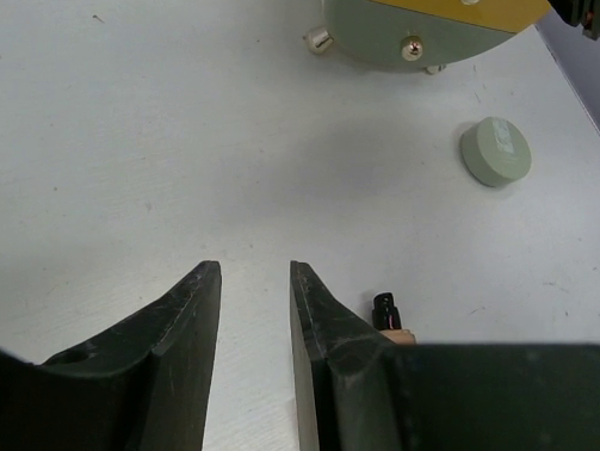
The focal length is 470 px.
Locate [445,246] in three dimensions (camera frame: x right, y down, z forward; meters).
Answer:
(0.145, 0.021, 0.480)

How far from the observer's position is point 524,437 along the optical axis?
3.1 cm

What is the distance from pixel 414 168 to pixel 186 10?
10.91 inches

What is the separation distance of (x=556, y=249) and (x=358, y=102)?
11.17 inches

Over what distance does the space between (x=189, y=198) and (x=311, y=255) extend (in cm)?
11.7

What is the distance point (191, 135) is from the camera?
1.312 feet

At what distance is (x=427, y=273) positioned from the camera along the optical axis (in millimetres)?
460

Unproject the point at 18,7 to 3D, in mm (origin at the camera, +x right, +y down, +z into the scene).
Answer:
(-234, -181, 368)

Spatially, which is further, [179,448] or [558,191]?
[558,191]

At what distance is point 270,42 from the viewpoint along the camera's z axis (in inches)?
18.46

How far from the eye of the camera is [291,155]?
0.44 metres

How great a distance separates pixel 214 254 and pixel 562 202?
1.438 feet

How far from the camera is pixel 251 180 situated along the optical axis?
0.41 metres

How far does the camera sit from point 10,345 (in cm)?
29.6

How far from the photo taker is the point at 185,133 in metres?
0.40

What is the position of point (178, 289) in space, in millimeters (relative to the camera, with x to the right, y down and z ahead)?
(-30, 16, 115)

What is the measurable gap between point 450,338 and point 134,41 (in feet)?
1.30

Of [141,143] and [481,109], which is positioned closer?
[141,143]

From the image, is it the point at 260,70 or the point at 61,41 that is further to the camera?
the point at 260,70

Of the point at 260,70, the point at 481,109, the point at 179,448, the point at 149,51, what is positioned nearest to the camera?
the point at 179,448

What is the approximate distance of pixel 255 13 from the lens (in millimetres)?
473

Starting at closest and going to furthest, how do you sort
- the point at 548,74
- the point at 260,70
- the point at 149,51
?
the point at 149,51
the point at 260,70
the point at 548,74

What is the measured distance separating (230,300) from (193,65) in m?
0.22
